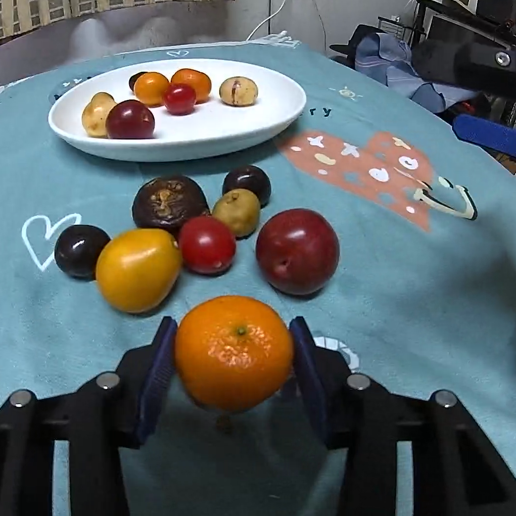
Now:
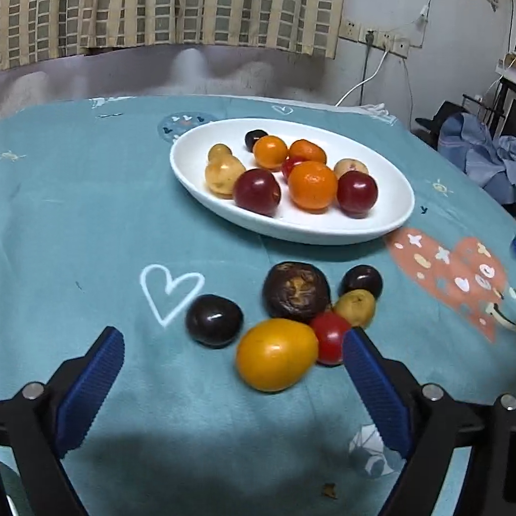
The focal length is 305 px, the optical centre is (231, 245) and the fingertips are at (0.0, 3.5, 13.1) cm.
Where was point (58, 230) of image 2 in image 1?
out of view
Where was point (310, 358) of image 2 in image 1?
[171, 265]
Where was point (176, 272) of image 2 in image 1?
[56, 218]
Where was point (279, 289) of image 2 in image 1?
[147, 206]
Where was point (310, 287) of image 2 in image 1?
[177, 195]
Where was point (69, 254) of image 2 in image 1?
out of view
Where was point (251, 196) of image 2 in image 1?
[121, 127]
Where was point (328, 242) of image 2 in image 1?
[207, 153]
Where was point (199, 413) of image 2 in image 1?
[76, 348]
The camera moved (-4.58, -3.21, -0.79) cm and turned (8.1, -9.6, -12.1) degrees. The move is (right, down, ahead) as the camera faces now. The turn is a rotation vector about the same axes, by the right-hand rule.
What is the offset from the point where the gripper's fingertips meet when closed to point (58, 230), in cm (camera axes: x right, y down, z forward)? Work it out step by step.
In image 1: out of view, so can't triangulate
Depth by eye ≈ 22.4 cm
Right of the camera ≈ -14.5 cm
Down from the camera ≈ -1.2 cm
From the fingertips = (right, down, depth) - fingertips = (-14.5, -1.2, 22.4) - (0.0, 3.5, 13.1) = (-14.5, -4.7, 9.3) cm
Between the fingers? no
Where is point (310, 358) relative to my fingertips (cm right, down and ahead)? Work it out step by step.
In image 1: (171, 265)
Lens distortion: too large to triangulate
Depth by eye ≈ 13.9 cm
Right of the camera ≈ 3.9 cm
Down from the camera ≈ 5.6 cm
From the fingertips = (right, down, depth) - fingertips = (3.9, 5.6, 13.9) - (0.0, 3.5, 13.1) = (3.9, 2.1, 0.8) cm
Between the fingers? no
